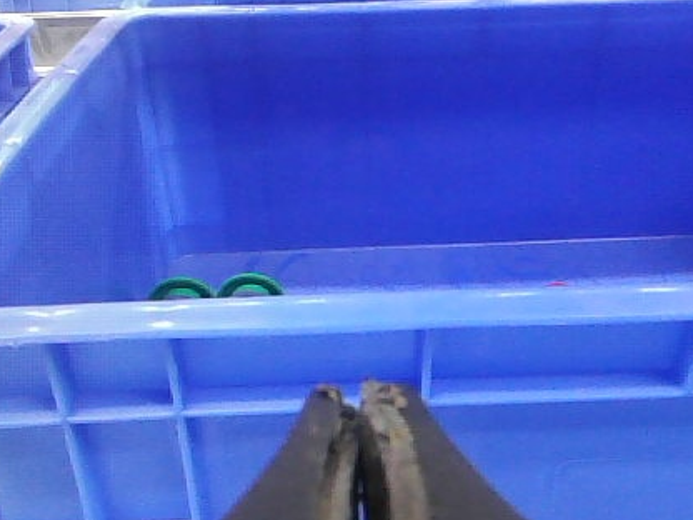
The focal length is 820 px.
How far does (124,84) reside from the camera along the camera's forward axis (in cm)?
44.2

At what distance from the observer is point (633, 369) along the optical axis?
0.214 metres

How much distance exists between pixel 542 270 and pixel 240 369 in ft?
1.120

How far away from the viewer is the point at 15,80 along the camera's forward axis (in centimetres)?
42.6

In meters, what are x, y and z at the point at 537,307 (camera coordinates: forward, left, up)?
(0.199, -0.046, -0.012)

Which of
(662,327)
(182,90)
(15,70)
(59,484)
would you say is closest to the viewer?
(662,327)

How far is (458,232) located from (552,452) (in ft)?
1.043

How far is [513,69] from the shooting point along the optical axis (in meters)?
0.483

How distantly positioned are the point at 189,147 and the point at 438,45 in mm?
161

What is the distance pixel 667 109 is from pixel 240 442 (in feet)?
1.263

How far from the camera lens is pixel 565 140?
508 millimetres

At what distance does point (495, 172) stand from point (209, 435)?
1.119 feet

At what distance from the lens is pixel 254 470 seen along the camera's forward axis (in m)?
0.225

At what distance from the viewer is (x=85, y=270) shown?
35.4cm

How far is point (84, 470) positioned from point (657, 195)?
1.386 ft

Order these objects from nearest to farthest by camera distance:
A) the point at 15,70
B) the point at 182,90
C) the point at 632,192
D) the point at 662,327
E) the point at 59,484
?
the point at 662,327
the point at 59,484
the point at 15,70
the point at 182,90
the point at 632,192

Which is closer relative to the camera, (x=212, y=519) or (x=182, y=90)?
(x=212, y=519)

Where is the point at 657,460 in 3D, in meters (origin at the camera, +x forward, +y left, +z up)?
(0.230, -0.087, -0.056)

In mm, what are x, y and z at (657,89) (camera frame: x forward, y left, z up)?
(493, -187, 103)

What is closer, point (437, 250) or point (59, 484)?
point (59, 484)

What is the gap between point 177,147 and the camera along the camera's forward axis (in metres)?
0.498

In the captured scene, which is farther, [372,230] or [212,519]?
[372,230]

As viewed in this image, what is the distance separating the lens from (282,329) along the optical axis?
0.196m
